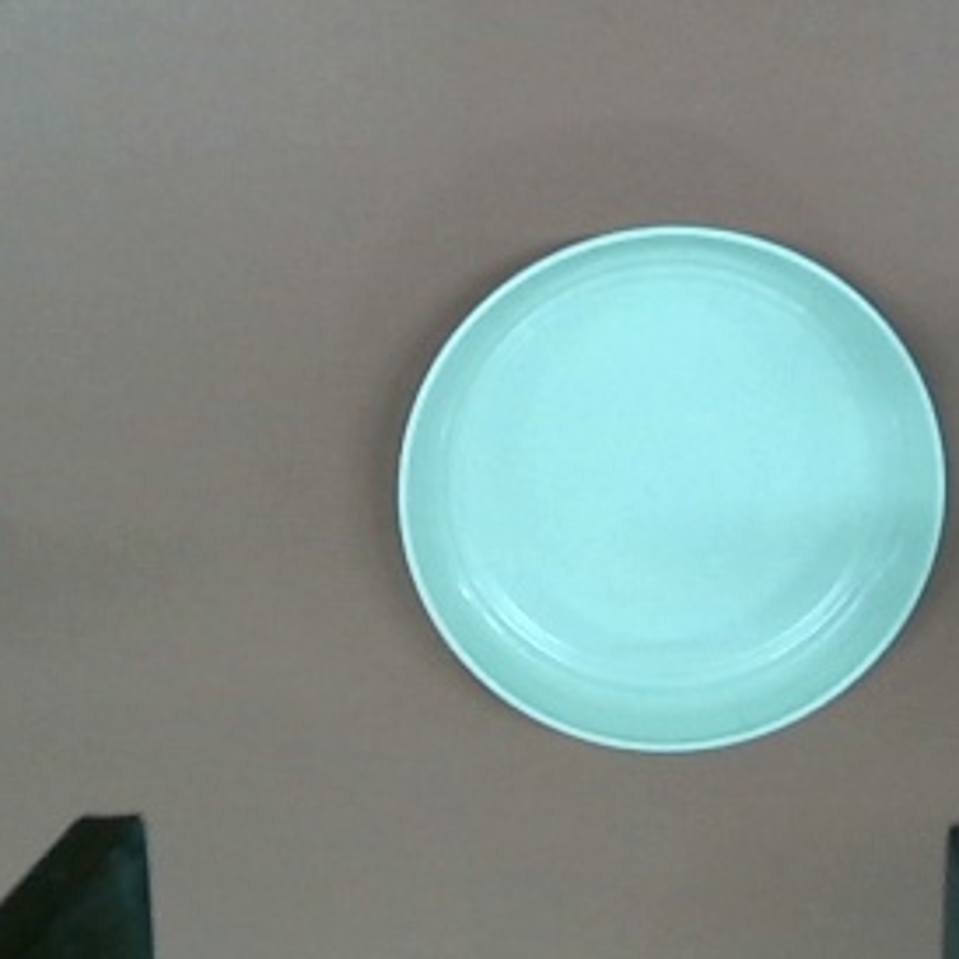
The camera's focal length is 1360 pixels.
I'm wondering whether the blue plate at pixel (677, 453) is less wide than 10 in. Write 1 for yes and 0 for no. 1
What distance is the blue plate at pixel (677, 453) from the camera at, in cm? 50.6 cm.
